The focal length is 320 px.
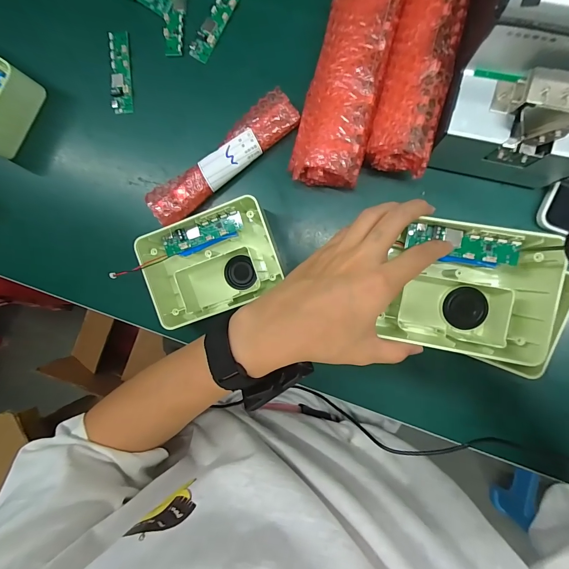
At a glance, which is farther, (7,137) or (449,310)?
(7,137)

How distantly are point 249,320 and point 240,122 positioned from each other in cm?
22.8

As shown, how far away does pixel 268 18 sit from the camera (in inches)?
14.64

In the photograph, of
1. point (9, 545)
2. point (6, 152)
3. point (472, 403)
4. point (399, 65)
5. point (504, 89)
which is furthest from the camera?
point (6, 152)

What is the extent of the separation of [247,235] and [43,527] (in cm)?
29.4

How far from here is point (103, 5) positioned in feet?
1.223

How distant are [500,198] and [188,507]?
16.55 inches

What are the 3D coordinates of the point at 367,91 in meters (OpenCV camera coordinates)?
(0.078, -0.180, 0.299)

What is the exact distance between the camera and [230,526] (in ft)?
0.725

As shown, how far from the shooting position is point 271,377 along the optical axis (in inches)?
10.39

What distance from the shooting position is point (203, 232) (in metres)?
0.349

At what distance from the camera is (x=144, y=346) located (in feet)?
2.936

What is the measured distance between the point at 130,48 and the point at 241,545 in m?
0.503

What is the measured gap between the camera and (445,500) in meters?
0.284

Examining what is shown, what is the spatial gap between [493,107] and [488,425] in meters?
0.313

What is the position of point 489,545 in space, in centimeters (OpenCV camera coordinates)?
(15.4, 19.6, 24.0)

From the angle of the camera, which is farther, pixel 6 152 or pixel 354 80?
pixel 6 152

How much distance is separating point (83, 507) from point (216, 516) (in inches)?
3.90

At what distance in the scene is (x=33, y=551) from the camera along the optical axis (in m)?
0.204

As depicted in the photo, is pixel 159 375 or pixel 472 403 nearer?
pixel 159 375

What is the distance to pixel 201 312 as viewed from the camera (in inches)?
14.19

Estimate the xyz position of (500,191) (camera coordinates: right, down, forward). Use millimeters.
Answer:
(239, -103, 354)

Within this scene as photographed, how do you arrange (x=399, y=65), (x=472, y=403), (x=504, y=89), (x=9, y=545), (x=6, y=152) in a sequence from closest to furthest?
(x=9, y=545)
(x=504, y=89)
(x=399, y=65)
(x=472, y=403)
(x=6, y=152)
